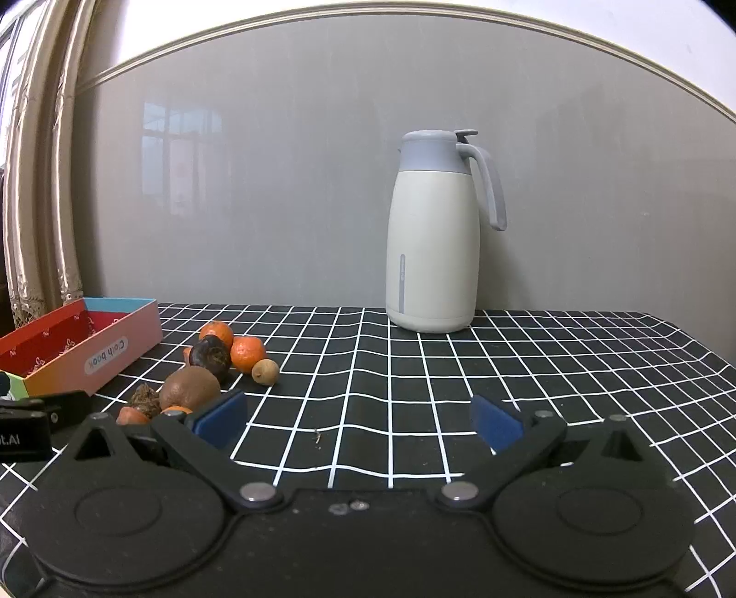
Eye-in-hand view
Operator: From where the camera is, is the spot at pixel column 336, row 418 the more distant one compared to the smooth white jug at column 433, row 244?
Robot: Nope
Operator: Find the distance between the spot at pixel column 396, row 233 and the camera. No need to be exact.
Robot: The camera is 434 millimeters from the spot at pixel column 396, row 233.
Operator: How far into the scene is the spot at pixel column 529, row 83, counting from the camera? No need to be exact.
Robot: Its depth is about 441 millimeters.
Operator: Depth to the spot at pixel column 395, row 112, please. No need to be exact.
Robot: Looks like 484 millimeters.
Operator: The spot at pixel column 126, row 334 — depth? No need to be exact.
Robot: I'd say 329 millimeters.
